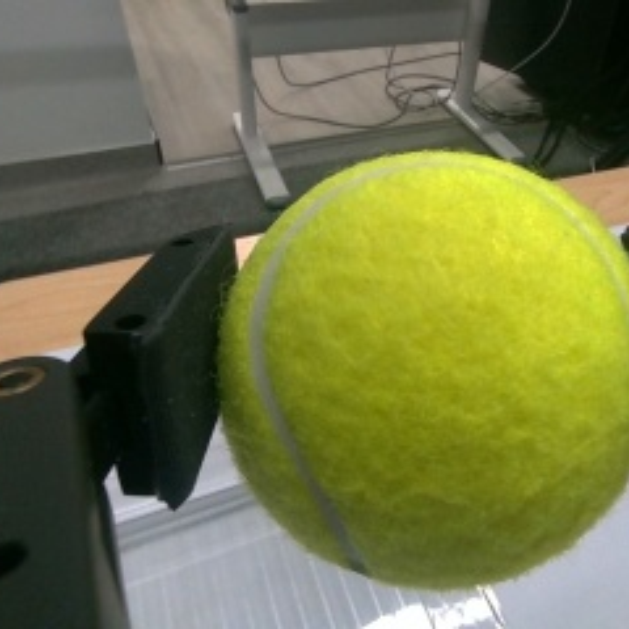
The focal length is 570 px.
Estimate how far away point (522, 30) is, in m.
1.90
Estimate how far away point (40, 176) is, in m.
1.63
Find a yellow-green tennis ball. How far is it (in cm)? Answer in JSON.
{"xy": [438, 336], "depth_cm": 7.7}
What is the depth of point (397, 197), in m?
0.09
